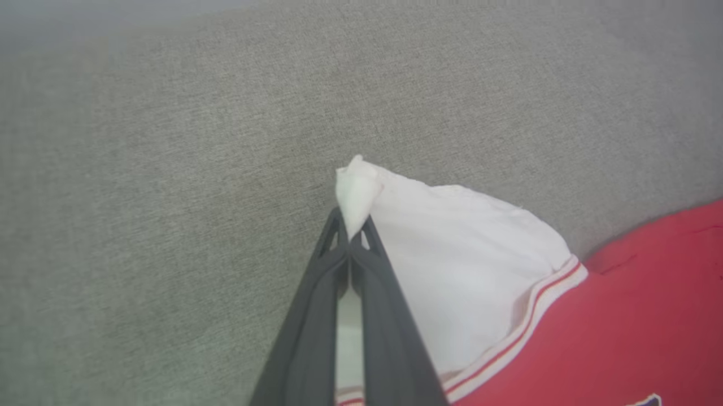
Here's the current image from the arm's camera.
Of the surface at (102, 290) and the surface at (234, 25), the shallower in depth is the surface at (102, 290).
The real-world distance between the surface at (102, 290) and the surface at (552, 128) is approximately 12 inches.
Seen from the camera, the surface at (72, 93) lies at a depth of 7 inches.
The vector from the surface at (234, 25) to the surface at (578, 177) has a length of 11 inches.
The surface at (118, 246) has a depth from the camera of 6 inches.
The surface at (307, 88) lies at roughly 7 inches from the camera.
